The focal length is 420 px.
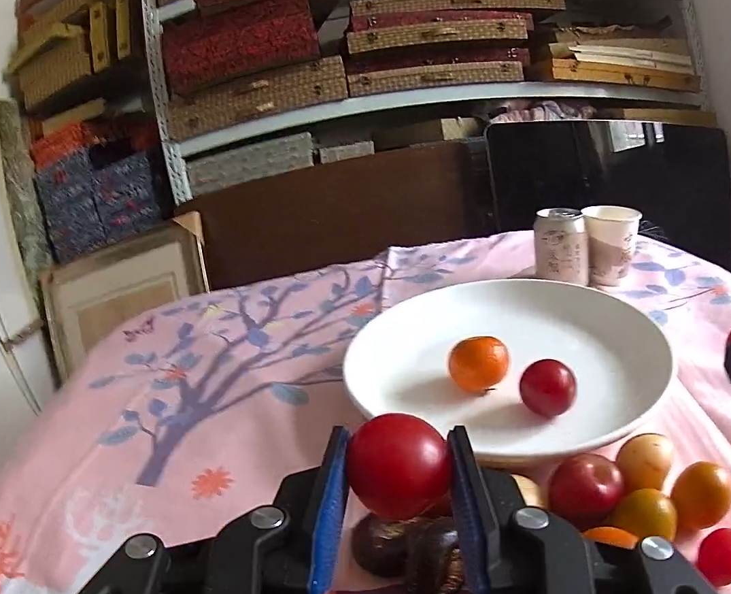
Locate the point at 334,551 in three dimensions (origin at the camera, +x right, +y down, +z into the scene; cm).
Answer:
(-0.8, 5.5, 7.9)

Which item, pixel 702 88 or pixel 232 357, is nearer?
pixel 232 357

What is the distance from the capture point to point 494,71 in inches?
42.96

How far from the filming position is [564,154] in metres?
1.065

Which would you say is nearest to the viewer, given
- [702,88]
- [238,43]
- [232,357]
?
[232,357]

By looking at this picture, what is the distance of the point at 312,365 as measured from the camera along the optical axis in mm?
398

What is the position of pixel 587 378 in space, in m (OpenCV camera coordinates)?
(0.170, 0.060, 0.284)

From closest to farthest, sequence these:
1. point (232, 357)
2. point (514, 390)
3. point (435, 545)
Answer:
point (435, 545)
point (514, 390)
point (232, 357)

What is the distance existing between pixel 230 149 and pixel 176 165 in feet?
0.580

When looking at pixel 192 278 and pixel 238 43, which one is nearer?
pixel 238 43

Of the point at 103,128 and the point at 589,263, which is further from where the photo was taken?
the point at 103,128

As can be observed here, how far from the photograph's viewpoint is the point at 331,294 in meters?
0.550

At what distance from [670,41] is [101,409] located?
6.120 feet

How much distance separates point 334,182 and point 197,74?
519 mm

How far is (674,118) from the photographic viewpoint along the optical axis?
106.8 cm

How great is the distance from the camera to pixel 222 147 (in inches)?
47.02

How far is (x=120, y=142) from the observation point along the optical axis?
1.300 m

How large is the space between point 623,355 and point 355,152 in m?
1.066

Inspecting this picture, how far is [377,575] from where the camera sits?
17.8cm

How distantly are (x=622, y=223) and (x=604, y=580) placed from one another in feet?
1.431

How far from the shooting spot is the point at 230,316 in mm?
545

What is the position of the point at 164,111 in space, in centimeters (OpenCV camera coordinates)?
(-61.6, -57.3, 108.0)

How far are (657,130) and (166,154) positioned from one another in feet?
5.019
